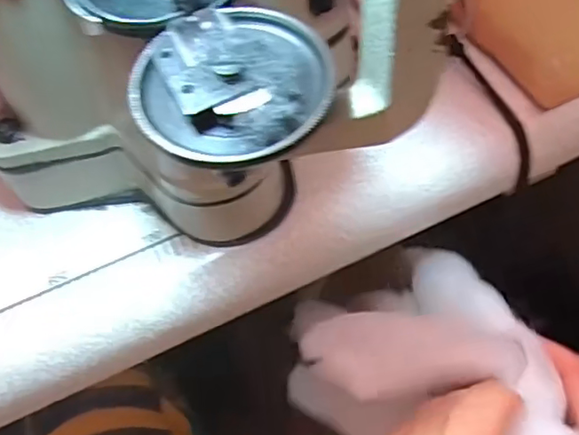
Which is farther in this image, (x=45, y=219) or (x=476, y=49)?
(x=476, y=49)

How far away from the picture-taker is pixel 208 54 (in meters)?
0.17

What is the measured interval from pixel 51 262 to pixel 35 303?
2.4cm

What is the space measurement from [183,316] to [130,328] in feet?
0.09

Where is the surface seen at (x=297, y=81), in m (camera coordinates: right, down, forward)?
(0.002, -0.039, 0.169)

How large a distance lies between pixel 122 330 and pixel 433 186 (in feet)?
0.60

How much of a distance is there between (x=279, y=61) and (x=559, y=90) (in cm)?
23.5

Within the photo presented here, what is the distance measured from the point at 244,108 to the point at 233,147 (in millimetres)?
11

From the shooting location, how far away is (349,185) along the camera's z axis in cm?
32.7

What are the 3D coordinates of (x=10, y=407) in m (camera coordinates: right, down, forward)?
(-0.138, 0.094, 0.293)

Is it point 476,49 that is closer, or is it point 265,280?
point 265,280

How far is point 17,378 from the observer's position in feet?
0.95

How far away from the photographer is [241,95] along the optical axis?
0.17 meters

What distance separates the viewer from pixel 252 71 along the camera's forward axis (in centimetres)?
16.9

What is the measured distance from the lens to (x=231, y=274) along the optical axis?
31.0 centimetres

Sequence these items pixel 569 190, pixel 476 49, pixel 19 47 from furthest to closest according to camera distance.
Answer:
pixel 569 190 > pixel 476 49 > pixel 19 47

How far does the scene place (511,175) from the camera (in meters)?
0.35

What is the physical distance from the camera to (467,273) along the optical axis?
13.58 inches

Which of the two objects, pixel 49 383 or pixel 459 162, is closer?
pixel 49 383

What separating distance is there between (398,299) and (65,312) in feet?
0.64

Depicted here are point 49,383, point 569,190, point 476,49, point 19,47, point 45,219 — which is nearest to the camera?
point 19,47

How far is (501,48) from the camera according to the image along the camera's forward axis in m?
0.36

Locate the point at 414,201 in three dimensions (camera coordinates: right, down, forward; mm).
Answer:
(69, -9, 331)
